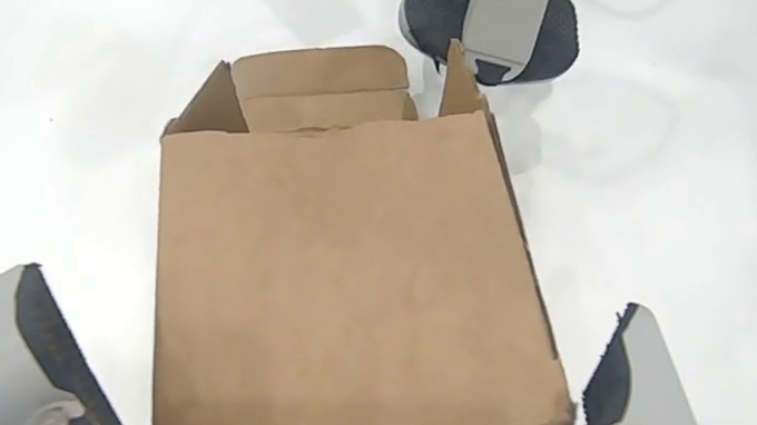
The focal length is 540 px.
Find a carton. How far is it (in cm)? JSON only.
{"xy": [351, 316], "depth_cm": 10.9}
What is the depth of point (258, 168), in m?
0.125
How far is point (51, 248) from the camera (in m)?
0.208
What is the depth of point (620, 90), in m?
0.244
